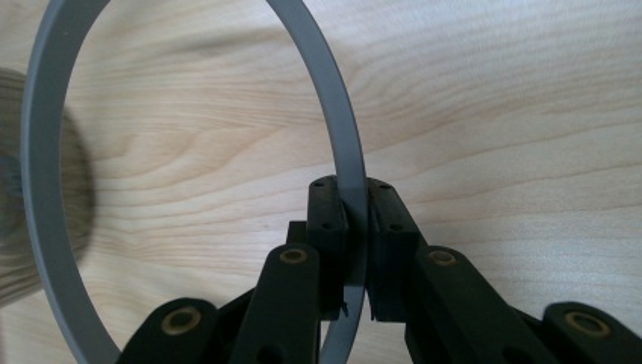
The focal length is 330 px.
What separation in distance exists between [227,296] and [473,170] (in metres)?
0.155

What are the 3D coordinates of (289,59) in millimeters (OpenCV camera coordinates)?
(-15, -61, 164)

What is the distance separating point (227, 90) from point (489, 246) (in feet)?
0.498

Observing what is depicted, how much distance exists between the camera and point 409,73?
5.71 inches

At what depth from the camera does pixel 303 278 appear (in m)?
0.064

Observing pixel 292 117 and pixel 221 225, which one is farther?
pixel 221 225

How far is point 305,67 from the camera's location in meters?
0.162

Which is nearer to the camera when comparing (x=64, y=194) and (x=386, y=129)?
(x=386, y=129)

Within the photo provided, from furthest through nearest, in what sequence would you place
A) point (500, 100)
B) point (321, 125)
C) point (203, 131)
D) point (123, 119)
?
point (123, 119)
point (203, 131)
point (321, 125)
point (500, 100)

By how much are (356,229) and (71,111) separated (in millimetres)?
239

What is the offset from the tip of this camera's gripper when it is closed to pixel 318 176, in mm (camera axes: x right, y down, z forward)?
(-10, -9, 56)

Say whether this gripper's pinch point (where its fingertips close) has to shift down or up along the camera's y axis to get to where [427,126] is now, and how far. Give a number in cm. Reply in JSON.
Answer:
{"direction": "up", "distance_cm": 3.1}

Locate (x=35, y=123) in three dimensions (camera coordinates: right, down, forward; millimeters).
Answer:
(-125, -25, 143)

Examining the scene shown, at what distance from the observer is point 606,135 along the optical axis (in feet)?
0.404

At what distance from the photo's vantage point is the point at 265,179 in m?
0.180

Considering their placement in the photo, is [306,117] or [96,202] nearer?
[306,117]

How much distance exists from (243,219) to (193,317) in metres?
0.134

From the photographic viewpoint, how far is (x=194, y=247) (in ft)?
0.674

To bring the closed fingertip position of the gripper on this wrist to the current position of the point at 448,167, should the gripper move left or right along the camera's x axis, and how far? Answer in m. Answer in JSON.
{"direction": "right", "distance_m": 0.048}

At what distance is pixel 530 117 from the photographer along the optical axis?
13.1cm

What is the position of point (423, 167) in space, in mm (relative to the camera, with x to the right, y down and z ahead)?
(47, -6, 149)

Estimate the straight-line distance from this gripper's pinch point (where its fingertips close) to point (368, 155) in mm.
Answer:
51

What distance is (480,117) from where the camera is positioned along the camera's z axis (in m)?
0.138

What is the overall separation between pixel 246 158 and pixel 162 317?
132 mm

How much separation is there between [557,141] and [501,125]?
0.84 inches

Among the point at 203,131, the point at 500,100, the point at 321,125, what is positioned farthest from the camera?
the point at 203,131

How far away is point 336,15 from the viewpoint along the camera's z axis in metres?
0.153
